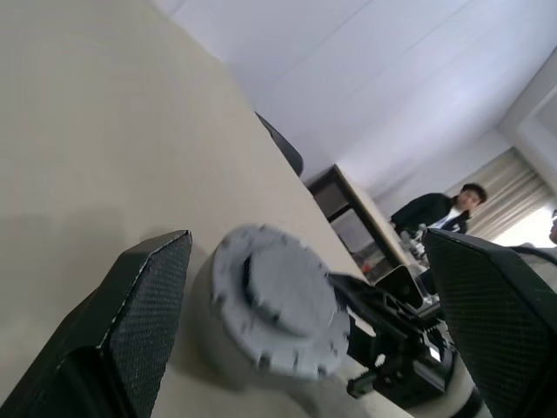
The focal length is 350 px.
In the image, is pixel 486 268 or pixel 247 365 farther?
pixel 247 365

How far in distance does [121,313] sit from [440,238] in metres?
0.082

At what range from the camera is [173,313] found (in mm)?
90

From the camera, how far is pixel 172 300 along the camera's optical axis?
0.293 feet

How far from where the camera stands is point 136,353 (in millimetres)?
66

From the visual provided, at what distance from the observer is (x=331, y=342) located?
179 mm

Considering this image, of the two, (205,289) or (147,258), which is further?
(205,289)

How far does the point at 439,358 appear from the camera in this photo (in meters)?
0.216

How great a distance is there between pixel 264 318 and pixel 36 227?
107mm

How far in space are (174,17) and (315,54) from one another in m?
0.389

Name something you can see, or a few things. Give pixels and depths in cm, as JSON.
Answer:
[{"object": "lid", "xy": [277, 295], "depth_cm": 16.5}]

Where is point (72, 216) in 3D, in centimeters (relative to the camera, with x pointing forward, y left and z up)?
(16.4, 9.9, -0.3)

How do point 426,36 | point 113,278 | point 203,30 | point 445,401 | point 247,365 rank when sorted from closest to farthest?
1. point 113,278
2. point 247,365
3. point 445,401
4. point 203,30
5. point 426,36

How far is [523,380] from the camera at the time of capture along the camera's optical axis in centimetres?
6.3

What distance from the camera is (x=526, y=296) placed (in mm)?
63

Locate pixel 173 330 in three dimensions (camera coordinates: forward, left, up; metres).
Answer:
(0.090, 0.027, -0.032)

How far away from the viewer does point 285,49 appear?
82.3 centimetres

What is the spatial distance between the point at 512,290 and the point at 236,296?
115mm
